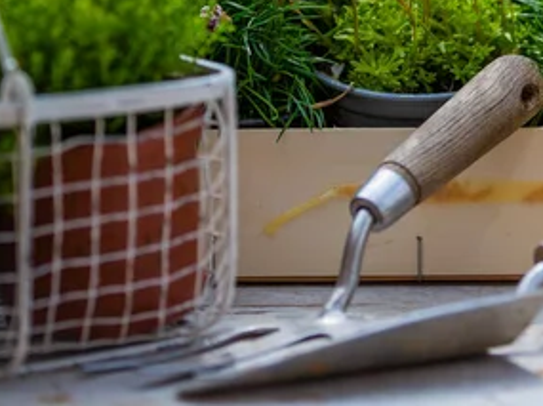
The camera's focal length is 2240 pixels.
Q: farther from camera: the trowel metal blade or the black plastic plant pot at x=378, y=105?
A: The black plastic plant pot sits farther back.
